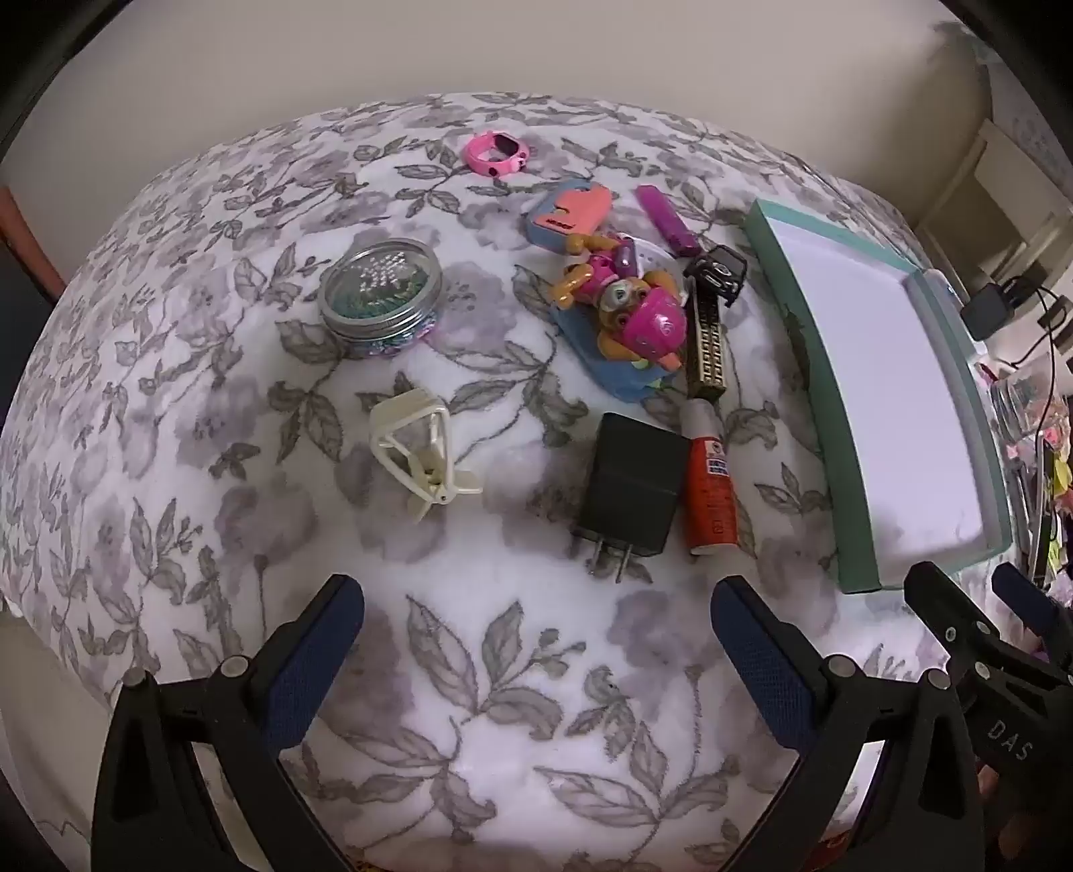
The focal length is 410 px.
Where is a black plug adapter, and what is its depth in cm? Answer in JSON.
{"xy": [635, 482], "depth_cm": 16.4}
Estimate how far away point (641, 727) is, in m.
0.153
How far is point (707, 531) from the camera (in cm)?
16.9
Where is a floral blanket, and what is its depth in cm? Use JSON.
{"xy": [520, 710], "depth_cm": 15.5}
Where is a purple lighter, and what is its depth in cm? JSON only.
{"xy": [672, 228], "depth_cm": 25.1}
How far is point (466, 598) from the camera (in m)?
0.172
